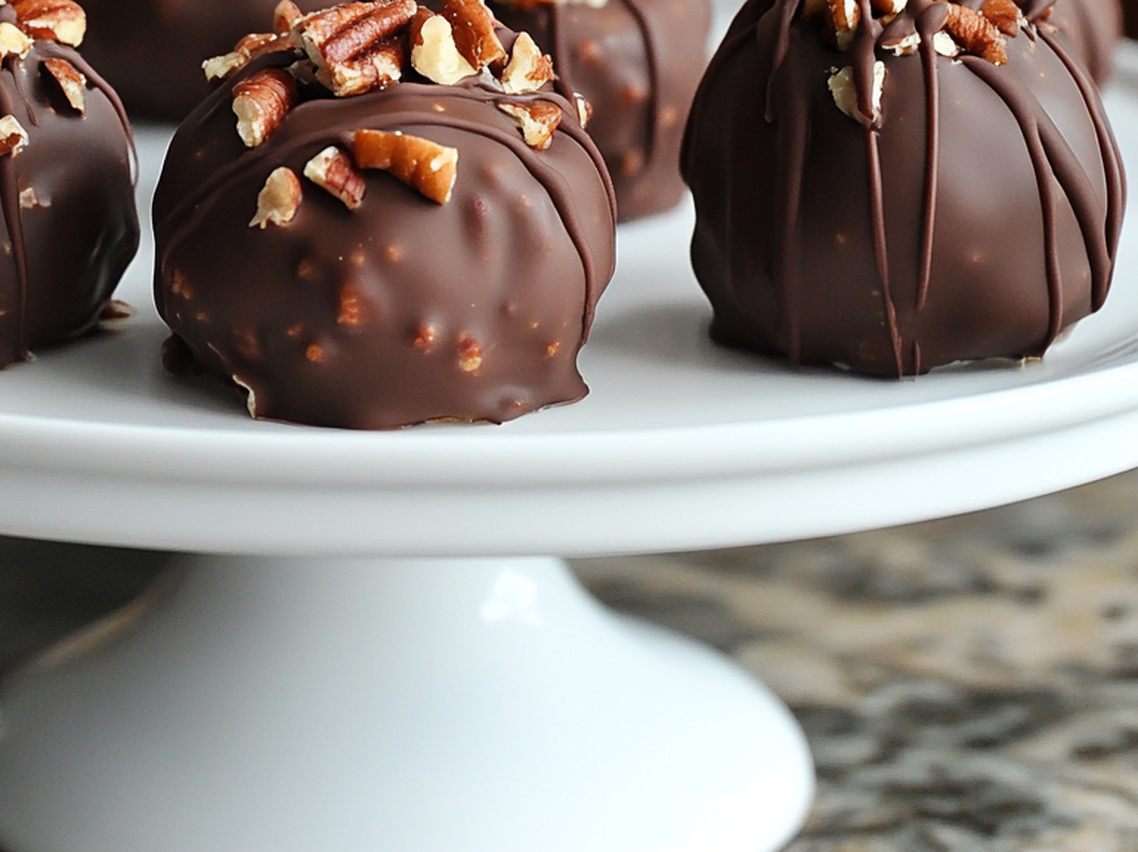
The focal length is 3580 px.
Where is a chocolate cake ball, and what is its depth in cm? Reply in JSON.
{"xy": [384, 219], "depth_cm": 31.1}
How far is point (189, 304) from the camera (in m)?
0.316
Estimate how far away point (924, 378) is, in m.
0.324
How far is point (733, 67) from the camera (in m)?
0.337
